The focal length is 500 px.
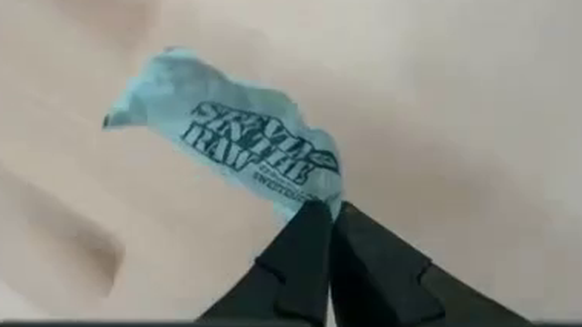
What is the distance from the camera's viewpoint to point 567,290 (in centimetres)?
16.0

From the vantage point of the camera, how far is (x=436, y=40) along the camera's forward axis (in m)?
0.15

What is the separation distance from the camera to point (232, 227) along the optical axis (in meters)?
0.17

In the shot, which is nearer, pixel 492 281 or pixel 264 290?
pixel 264 290

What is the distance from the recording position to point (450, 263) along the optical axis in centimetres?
16.4

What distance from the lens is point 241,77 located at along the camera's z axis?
161mm

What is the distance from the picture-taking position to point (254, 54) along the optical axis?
16.0 cm

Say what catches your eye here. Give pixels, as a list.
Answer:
- pale green Stevia sachet [228,132]

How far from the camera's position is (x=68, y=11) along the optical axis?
0.546ft

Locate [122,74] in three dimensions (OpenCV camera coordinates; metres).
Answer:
(-0.058, -0.031, 0.168)

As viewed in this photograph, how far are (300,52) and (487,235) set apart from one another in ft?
0.27

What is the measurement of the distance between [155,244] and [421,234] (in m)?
0.09

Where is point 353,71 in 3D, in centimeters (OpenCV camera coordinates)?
(2.0, -2.9, 15.6)

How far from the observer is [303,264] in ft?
0.25

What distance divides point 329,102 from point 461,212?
2.15 inches

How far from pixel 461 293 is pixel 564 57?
0.360ft

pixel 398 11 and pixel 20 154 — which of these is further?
pixel 20 154

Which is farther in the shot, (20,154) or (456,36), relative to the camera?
(20,154)
